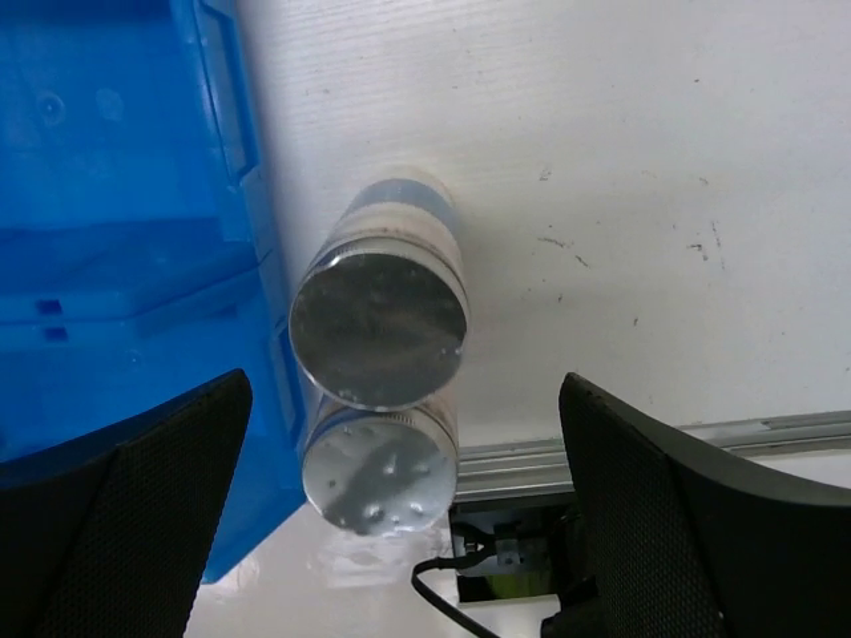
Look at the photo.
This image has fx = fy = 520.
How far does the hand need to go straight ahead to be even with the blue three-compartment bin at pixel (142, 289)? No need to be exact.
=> Measured along the approach axis, the fingertips are short of the blue three-compartment bin by 6 cm.
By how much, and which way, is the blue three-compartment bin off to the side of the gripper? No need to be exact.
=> The left/right displacement of the blue three-compartment bin relative to the tool tip is 11 cm left.
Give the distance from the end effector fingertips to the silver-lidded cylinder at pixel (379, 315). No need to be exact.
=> The silver-lidded cylinder at pixel (379, 315) lies roughly 2 cm from the fingertips.
